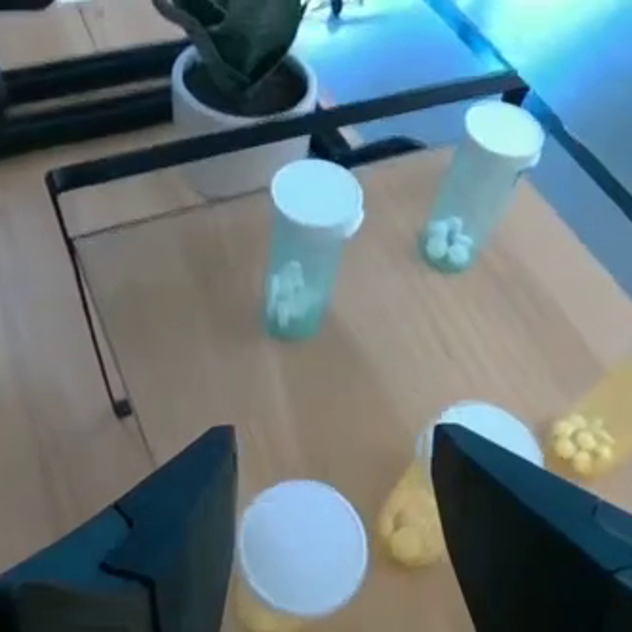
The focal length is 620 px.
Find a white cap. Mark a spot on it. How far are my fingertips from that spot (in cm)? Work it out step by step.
Where the fingertips would meet: pixel (346, 448), depth ≈ 10.9 cm
White cap: pixel (301, 541), depth ≈ 12.4 cm
Ahead = object depth - fingertip depth = 12.4 - 10.9 = 1.5 cm
Right of the fingertips ≈ -0.7 cm
Down from the fingertips ≈ 2.1 cm
Total distance = √(ahead² + right² + down²) = √(1.5² + (-0.7)² + 2.1²) = 2.7 cm
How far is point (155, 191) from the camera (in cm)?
44.8
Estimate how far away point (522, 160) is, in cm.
19.8
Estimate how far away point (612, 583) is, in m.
0.06
